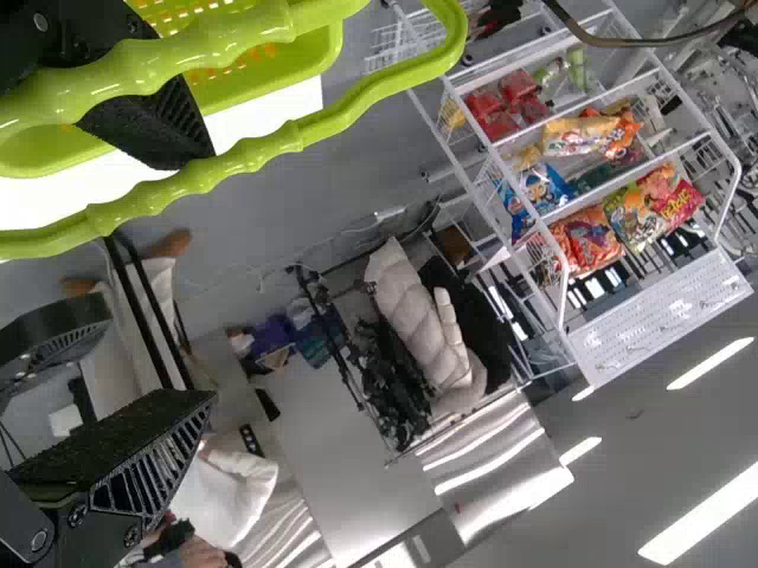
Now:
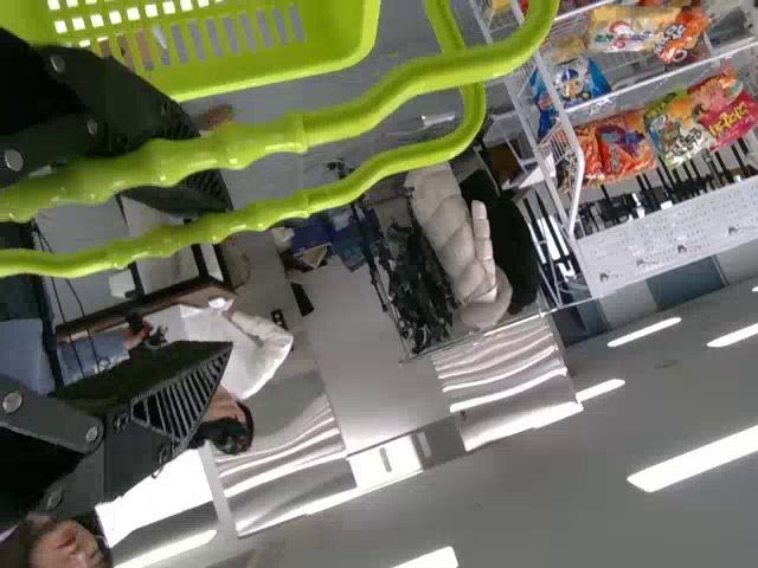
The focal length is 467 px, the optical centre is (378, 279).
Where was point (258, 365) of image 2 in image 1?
[242, 506]
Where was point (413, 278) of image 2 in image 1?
[387, 373]
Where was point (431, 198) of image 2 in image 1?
[394, 290]
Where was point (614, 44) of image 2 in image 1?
[565, 149]
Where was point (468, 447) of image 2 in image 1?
[466, 541]
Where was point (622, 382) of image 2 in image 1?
[599, 440]
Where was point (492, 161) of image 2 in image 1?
[444, 246]
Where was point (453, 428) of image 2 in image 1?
[448, 524]
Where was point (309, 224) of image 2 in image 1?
[267, 326]
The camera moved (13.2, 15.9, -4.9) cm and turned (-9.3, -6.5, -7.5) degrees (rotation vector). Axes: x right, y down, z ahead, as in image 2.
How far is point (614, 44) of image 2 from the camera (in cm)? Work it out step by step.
Match in image 1: (565, 149)
Lens distortion: small
Without the rotation = (565, 149) rotated by (9.3, 6.5, 7.5) degrees = (666, 85)
Shift in x = 666 − 614 = 52 px
Pixels from centre = 666 − 378 = 288 px
Depth = (focal length × move right − pixels from centre × move ahead) / shift = (467 × 13.2 − 288 × (-4.9)) / 52 = (6164.4 − (-1411.2)) / 52 = 7575.6 / 52 = 145.7 cm
